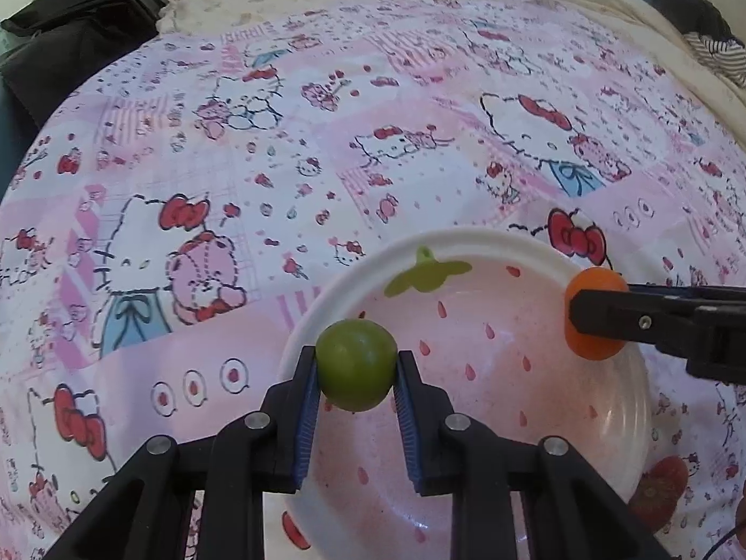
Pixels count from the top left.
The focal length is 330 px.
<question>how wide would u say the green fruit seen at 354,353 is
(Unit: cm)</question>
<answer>approximately 2.6 centimetres</answer>
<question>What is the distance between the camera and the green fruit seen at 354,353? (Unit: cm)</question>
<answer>approximately 10.3 centimetres</answer>
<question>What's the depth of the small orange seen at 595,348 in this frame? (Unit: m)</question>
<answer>approximately 0.117 metres</answer>
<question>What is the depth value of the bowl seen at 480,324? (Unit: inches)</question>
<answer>approximately 6.8 inches</answer>
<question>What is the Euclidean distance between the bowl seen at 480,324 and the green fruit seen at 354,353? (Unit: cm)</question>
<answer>approximately 9.9 centimetres</answer>
